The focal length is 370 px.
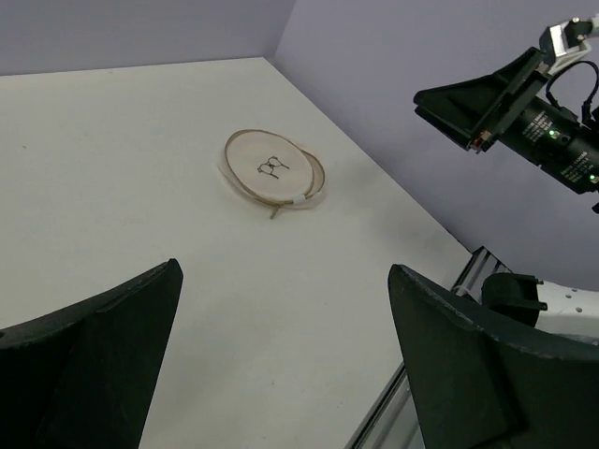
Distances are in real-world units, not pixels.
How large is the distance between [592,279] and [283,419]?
2.227 feet

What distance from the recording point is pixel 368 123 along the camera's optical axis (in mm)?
877

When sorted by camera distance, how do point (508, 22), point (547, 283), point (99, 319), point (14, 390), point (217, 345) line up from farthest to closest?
point (508, 22) → point (547, 283) → point (217, 345) → point (99, 319) → point (14, 390)

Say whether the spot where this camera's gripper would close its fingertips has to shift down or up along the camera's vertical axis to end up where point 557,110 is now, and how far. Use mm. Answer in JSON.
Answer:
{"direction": "up", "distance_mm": 136}

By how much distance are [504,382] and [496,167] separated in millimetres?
783

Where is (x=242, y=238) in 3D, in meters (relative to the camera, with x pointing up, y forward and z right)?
(-0.018, 0.544, -0.082)

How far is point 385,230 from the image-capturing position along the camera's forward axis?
0.709 metres

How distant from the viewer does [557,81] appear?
24.76 inches

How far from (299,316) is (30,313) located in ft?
1.015

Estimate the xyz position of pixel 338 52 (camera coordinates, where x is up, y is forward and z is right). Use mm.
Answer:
(408, 854, 94)

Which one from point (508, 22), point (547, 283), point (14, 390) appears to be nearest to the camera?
point (14, 390)

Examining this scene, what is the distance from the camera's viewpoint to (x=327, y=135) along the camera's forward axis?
829 mm

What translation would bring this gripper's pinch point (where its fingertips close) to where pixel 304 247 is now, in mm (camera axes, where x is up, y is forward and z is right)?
(-15, 440, 16)

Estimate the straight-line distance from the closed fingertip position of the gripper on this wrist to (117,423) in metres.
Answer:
0.076

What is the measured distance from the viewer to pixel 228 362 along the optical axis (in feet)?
1.395

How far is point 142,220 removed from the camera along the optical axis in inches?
19.35

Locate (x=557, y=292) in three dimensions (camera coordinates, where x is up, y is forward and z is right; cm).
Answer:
(-8.9, 49.5, 35.4)

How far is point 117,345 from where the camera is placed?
99 mm

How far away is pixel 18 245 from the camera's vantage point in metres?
0.403

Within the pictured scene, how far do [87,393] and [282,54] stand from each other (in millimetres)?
993

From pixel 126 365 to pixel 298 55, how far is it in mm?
948

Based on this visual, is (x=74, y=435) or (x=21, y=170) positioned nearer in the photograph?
(x=74, y=435)

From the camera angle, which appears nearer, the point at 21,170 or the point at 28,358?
the point at 28,358

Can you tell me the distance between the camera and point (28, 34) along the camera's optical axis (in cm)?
52.3

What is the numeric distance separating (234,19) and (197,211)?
480 millimetres

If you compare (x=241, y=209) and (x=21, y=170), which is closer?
(x=21, y=170)

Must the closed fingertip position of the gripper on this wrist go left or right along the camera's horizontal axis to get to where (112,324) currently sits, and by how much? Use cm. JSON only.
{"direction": "left", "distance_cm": 4.3}
